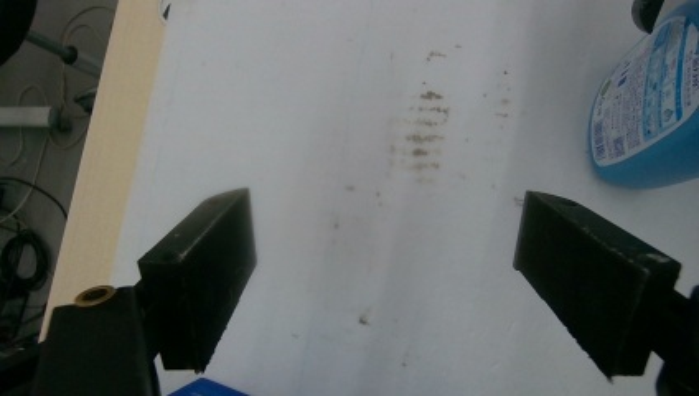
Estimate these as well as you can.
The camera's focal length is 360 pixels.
how far is it the point at (10, 225) to the point at (50, 243)
(in centimeters) Roughly is fine. 20
how far is it the point at (457, 179) to the point at (53, 249)
(in centimeters) Roughly is fine. 149
how far is it the point at (2, 238) to the point at (27, 315)
(in centimeters) Roughly is fine. 30
is the point at (457, 179) nearer to camera compared to the point at (53, 249)
Write 1 for yes and 0 for no. 1
Please report the distance between the lens and the point at (2, 238). (in centimeters) Roughly is fine. 130
Distance of the point at (10, 225) from the lens (centimeters)? Roughly is fine. 130
How far off is the point at (665, 86) from whoever took this picture (centimeters)? Roughly is fine. 17
Along the viewing direction, how far away is the point at (50, 243) (centimeters)? Roughly is fine. 124
